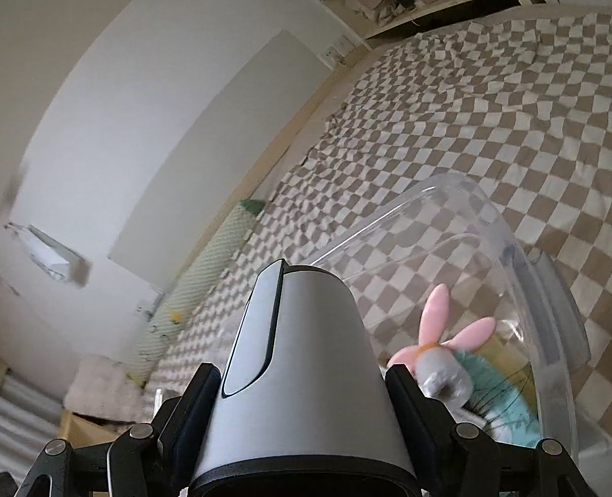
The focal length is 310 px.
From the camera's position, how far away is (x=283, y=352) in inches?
3.60

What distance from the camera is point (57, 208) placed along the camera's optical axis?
946 millimetres

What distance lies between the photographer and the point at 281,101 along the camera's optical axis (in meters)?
1.163

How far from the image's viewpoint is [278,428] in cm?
6.5

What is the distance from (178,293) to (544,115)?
1252 millimetres

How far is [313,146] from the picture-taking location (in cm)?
103.7

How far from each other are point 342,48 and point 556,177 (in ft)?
3.781

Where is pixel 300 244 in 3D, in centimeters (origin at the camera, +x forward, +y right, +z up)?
(77.5, -1.3, 0.9)

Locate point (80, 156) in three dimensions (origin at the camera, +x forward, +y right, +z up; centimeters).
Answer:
(93.5, -84.9, 38.3)

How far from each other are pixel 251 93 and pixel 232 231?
21.74 inches

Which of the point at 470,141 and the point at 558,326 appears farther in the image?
the point at 470,141

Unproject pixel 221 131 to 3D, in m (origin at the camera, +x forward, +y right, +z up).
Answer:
(1.120, -0.320, 0.459)

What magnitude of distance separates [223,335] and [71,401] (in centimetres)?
75.9

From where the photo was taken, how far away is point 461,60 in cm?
63.7

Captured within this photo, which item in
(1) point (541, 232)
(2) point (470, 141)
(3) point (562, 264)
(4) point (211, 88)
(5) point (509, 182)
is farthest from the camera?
(4) point (211, 88)

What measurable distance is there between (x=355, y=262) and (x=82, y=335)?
4.206 ft

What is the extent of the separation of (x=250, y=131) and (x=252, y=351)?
1192 millimetres

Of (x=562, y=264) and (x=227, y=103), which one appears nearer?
(x=562, y=264)

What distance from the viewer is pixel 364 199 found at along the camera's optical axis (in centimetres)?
67.4

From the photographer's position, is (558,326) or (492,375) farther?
(492,375)

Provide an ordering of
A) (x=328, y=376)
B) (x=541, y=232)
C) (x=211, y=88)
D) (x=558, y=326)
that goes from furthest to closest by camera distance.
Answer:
(x=211, y=88), (x=541, y=232), (x=558, y=326), (x=328, y=376)

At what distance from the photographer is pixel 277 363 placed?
0.285ft

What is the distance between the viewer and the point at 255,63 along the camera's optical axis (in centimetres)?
107.2
